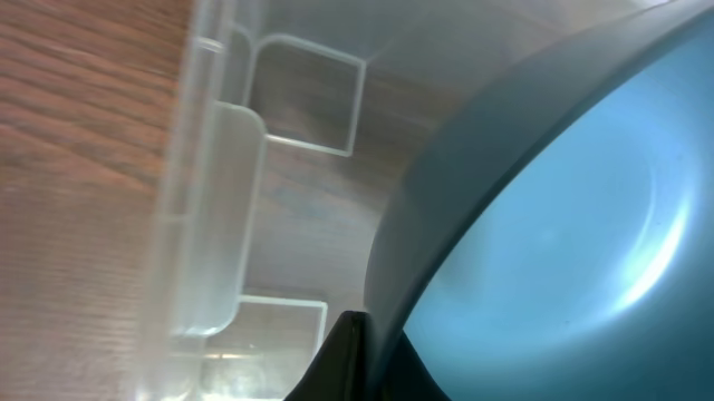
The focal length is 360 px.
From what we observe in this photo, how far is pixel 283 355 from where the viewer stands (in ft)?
0.80

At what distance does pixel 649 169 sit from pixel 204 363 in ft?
0.84

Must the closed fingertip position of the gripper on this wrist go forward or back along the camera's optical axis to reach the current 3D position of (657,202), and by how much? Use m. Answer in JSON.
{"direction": "forward", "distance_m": 0.049}

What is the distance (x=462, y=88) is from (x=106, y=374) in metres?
0.31

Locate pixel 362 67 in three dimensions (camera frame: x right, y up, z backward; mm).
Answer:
(1, 98, -265)

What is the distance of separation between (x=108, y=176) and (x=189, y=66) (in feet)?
0.27

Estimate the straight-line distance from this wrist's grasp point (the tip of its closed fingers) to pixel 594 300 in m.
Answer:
0.12

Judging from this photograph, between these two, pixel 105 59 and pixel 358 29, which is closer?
pixel 105 59

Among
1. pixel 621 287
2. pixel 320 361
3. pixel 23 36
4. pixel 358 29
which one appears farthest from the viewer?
pixel 358 29

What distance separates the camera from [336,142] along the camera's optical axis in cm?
25.8

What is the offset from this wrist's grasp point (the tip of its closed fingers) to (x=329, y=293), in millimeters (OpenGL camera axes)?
(-20, -31, -160)

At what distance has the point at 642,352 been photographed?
0.501 feet

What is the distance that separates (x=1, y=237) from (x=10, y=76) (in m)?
0.09

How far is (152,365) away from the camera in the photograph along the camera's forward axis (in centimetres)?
21.7

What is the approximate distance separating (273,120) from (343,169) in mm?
58

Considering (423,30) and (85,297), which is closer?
(85,297)

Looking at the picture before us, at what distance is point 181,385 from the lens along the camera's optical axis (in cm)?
22.3

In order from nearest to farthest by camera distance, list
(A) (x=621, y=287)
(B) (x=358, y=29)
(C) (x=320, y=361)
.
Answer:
1. (C) (x=320, y=361)
2. (A) (x=621, y=287)
3. (B) (x=358, y=29)

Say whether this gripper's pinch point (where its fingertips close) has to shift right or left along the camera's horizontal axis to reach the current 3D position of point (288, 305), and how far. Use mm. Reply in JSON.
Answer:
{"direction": "left", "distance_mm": 48}

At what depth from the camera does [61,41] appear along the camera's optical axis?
0.20 meters

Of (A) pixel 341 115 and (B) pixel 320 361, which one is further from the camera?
(A) pixel 341 115

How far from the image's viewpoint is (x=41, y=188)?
200mm

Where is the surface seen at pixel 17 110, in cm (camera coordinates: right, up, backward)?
(-18.8, 5.0, -19.7)

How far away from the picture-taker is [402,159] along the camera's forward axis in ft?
0.90

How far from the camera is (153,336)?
8.55 inches

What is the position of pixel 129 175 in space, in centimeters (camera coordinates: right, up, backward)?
(-13.7, 1.5, -21.4)

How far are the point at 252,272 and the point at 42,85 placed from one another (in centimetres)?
15.9
